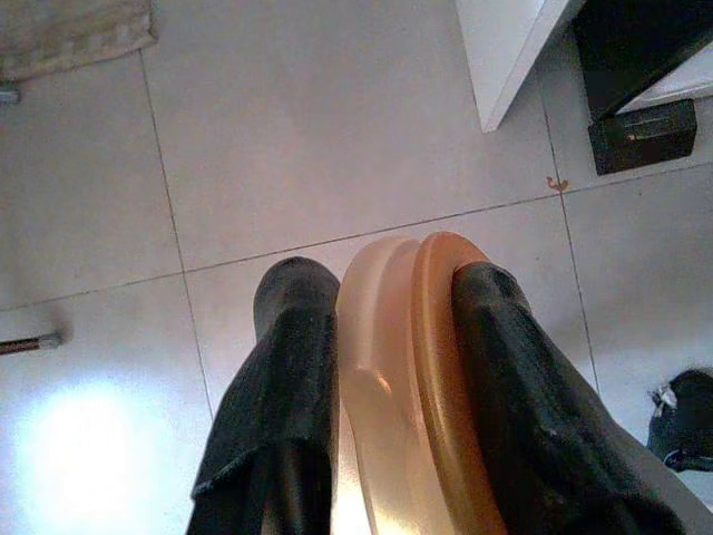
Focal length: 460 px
Is the surface at [248, 40] in front of the surface at [429, 375], as seen from the camera? Return a boolean. false
Does the surface at [626, 222] lie farther from the camera than the surface at [377, 472]? Return a boolean. true
Given the surface at [178, 171] and the surface at [362, 347], return the one farther from the camera. the surface at [178, 171]
Depth to the surface at [586, 123], please. (in meters) ~0.599 m
